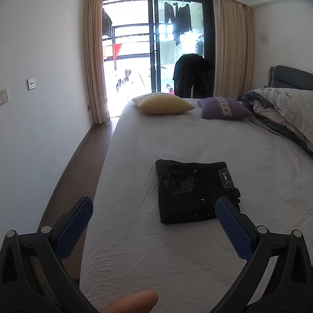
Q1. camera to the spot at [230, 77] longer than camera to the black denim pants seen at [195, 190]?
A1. yes

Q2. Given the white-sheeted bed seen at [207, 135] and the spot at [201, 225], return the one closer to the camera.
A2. Closer: the spot at [201, 225]

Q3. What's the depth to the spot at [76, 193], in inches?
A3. 54.7 in.

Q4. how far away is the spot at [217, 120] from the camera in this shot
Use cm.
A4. Estimated at 97.1 cm.

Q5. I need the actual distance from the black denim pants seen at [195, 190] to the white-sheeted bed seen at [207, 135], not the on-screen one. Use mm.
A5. About 464 mm apart.

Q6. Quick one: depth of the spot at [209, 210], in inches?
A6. Looks like 12.6 in.

